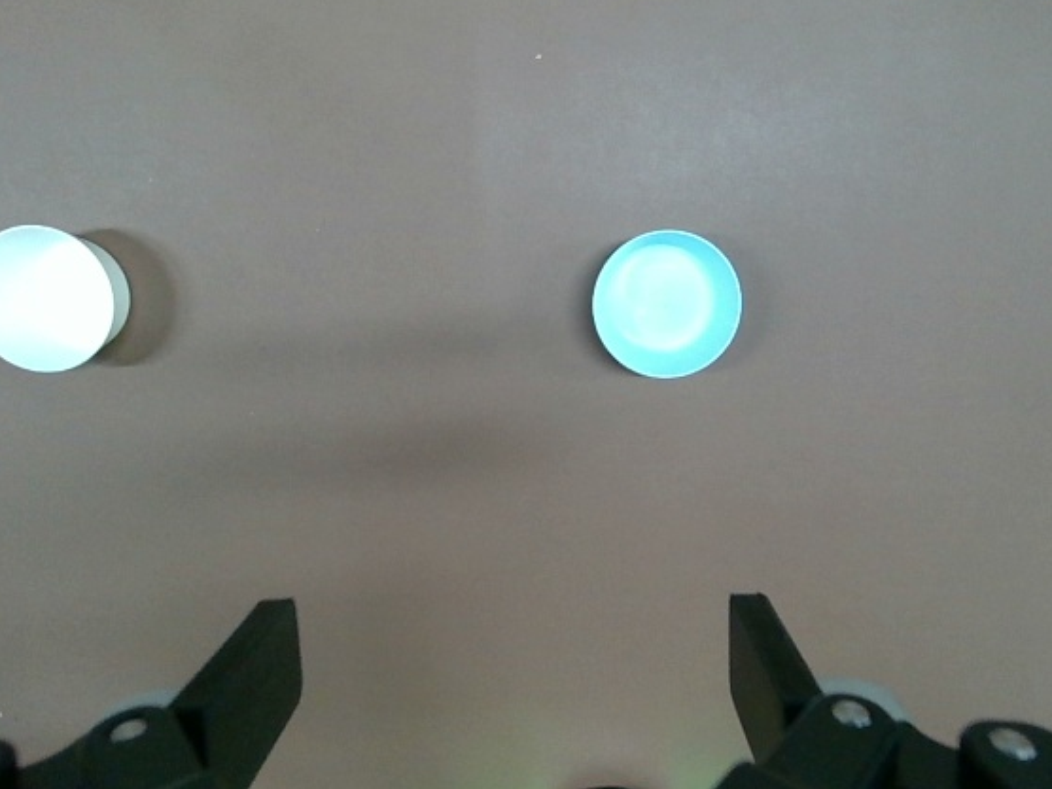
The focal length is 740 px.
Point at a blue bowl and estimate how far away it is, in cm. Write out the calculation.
Position in the image: (665, 296)
Edges: (593, 304), (740, 304)
Size in pixels = 740 − 593 = 147 px
Actual size ≈ 12.2 cm
Distance from the camera = focal length × actual size / size in pixels = 740 × 12.2 / 147 = 61.4 cm
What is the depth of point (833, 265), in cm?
63.2
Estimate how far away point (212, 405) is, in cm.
65.9
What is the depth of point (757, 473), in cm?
66.4
